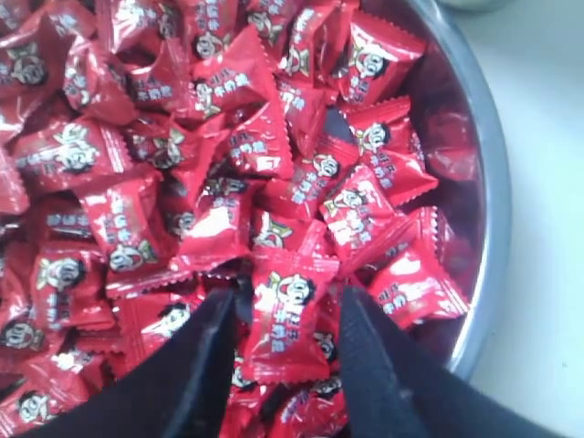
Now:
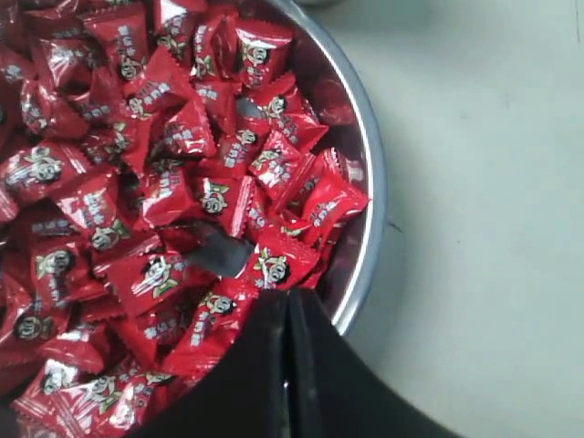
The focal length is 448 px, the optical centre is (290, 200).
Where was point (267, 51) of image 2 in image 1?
[384, 63]
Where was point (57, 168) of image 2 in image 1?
[90, 158]
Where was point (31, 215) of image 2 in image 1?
[49, 203]
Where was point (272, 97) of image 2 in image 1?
[373, 122]
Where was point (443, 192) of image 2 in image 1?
[563, 299]
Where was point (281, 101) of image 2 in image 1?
[383, 132]
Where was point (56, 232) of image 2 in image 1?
[73, 230]
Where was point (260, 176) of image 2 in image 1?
[332, 225]
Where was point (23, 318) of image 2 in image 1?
[13, 323]
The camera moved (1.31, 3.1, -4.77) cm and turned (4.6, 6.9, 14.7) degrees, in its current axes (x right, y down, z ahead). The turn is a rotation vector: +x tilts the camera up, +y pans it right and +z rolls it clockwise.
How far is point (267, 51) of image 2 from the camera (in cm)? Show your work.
Match in image 1: (384, 63)
Lens distortion: small
With the camera's turn undone = (384, 63) rotated by (-4.6, -6.9, -14.7) degrees = (296, 91)
Shift in y = 91 - 51 = 40 px
Pixels from centre = 91 - 200 = -109 px
Depth = (focal length * move down - pixels from centre * move ahead) / shift = (448 * 3.1 - (-109) * (-4.77)) / 40 = (1388.8 - 519.93) / 40 = 868.87 / 40 = 21.7 cm
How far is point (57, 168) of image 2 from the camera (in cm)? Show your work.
Match in image 1: (90, 158)
Lens distortion: small
With the camera's turn undone = (90, 158) rotated by (-4.6, -6.9, -14.7) degrees = (22, 255)
Shift in y = 255 - 168 = 87 px
Pixels from centre = 255 - 200 = 55 px
Depth = (focal length * move down - pixels from centre * move ahead) / shift = (448 * 3.1 - 55 * (-4.77)) / 87 = (1388.8 - (-262.35)) / 87 = 1651.15 / 87 = 19.0 cm
